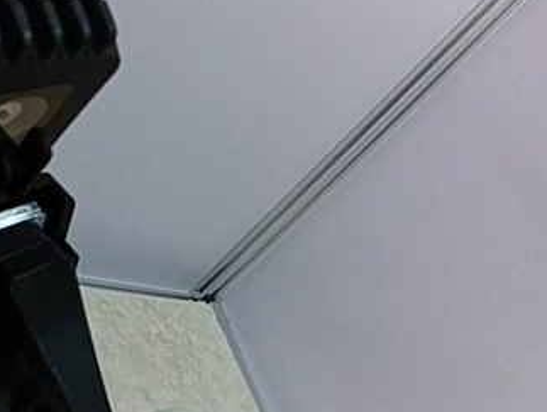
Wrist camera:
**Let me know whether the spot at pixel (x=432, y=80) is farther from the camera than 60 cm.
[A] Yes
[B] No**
A

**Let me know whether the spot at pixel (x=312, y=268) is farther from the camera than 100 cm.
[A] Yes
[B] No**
B

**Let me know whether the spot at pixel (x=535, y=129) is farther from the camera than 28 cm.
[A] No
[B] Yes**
B

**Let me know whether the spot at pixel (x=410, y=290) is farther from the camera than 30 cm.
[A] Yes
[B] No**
A

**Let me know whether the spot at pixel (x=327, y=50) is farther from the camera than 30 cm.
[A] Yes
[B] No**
A

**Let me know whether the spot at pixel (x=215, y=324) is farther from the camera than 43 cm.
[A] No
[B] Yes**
B

